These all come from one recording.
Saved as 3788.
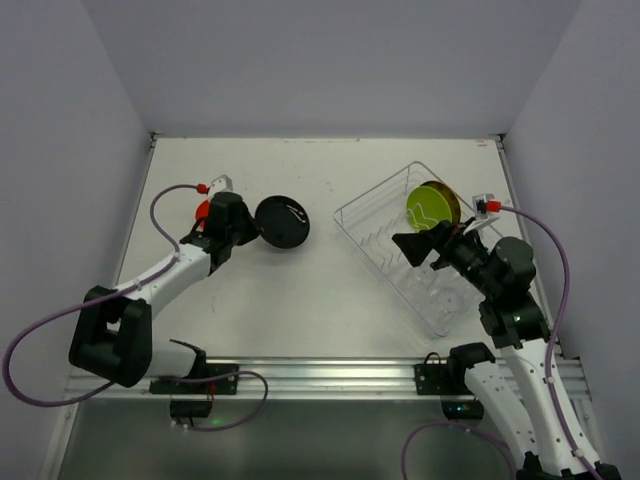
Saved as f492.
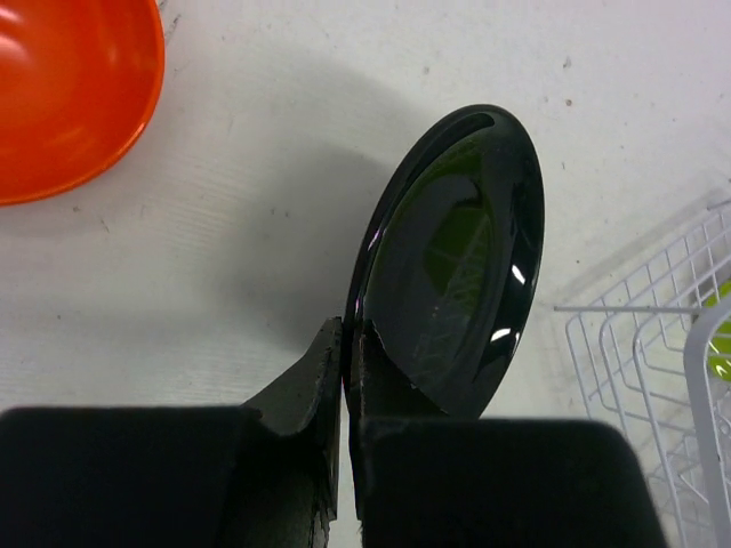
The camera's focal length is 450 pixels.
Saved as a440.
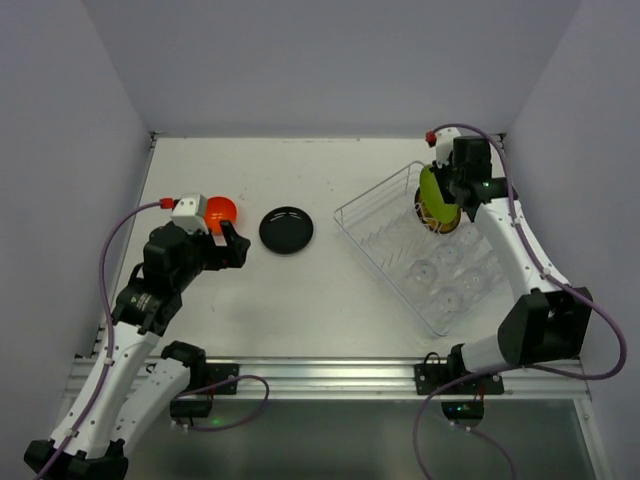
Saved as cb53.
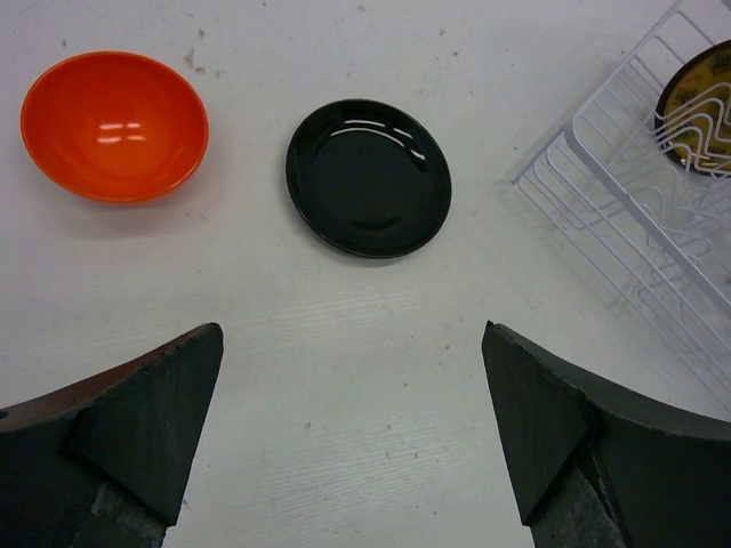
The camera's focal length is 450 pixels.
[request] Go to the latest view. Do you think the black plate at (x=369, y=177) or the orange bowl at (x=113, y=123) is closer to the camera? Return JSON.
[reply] {"value": "orange bowl"}
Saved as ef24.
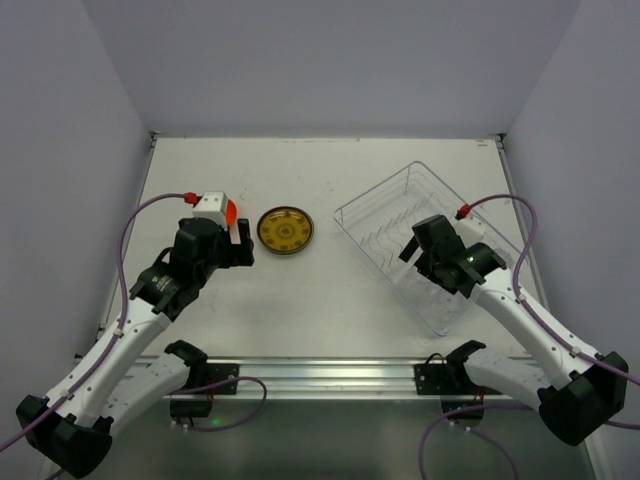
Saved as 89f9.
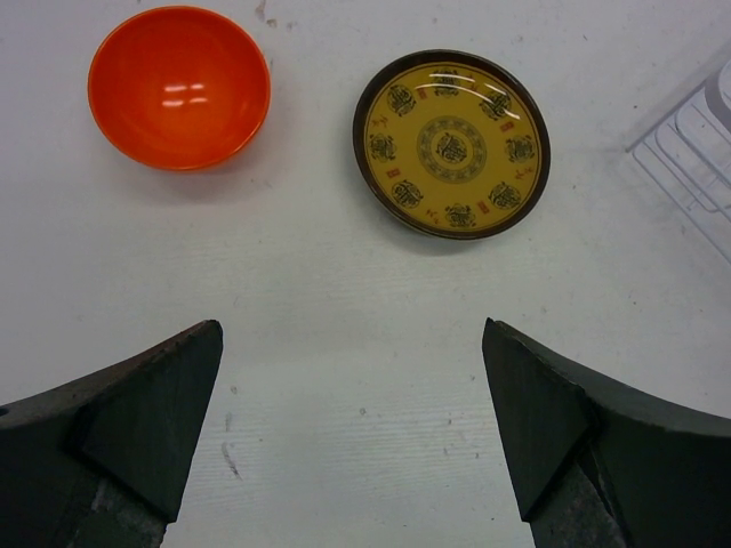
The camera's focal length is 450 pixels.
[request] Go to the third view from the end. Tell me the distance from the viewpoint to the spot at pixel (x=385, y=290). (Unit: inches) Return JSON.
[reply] {"value_in": 15.2}
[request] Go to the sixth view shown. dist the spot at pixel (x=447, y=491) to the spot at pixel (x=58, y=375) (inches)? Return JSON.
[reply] {"value_in": 11.2}
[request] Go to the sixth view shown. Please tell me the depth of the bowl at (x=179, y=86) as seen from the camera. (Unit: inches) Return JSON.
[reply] {"value_in": 12.1}
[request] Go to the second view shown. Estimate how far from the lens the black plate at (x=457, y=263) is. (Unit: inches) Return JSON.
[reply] {"value_in": 8.0}
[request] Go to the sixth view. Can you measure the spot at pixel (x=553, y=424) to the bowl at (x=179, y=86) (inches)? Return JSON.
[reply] {"value_in": 12.7}
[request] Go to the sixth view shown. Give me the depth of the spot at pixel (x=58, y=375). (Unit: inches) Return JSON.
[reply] {"value_in": 11.9}
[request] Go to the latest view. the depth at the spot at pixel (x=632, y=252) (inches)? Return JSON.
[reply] {"value_in": 14.3}
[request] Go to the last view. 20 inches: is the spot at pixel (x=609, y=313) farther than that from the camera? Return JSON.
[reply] {"value": false}
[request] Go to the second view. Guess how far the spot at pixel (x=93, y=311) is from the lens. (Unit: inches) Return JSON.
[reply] {"value_in": 7.8}
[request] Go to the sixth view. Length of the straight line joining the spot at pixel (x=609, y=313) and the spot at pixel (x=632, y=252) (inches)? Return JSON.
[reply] {"value_in": 2.2}
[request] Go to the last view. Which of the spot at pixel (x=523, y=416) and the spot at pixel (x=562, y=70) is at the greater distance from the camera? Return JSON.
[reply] {"value": "spot at pixel (x=562, y=70)"}
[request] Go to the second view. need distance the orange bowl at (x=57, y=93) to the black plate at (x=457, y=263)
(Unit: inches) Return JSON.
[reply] {"value_in": 6.9}
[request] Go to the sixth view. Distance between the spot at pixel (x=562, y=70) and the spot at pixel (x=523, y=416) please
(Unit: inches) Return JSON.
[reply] {"value_in": 14.2}
